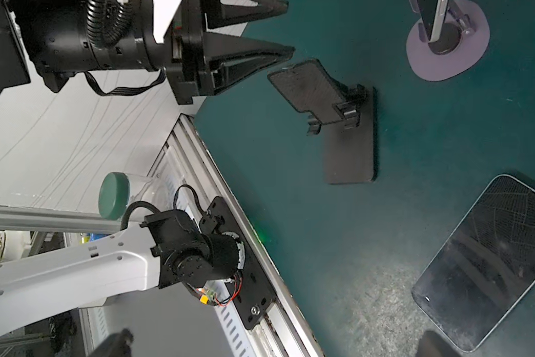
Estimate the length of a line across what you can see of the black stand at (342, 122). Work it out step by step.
Actual span ≈ 15.3 cm
Edges: (307, 60), (373, 178)
Span in pixels = sqrt((373 - 307)^2 + (178 - 60)^2) = 135 px
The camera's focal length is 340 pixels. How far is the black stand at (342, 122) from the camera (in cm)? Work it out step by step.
Depth = focal length * actual span / span in pixels = 340 * 15.3 / 135 = 38.5 cm
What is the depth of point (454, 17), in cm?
35.5
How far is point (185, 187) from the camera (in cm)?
66.7
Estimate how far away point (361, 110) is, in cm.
42.9
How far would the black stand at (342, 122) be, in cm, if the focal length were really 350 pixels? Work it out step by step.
Depth = focal length * actual span / span in pixels = 350 * 15.3 / 135 = 39.7 cm
